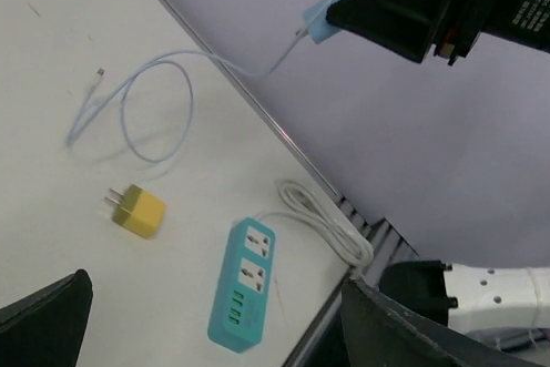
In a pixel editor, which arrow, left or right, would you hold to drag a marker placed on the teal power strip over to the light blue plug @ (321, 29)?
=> Right.
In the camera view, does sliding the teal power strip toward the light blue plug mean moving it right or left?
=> Right.
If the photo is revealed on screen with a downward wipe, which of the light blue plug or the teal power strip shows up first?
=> The light blue plug.
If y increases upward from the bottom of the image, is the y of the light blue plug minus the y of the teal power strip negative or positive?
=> Positive.
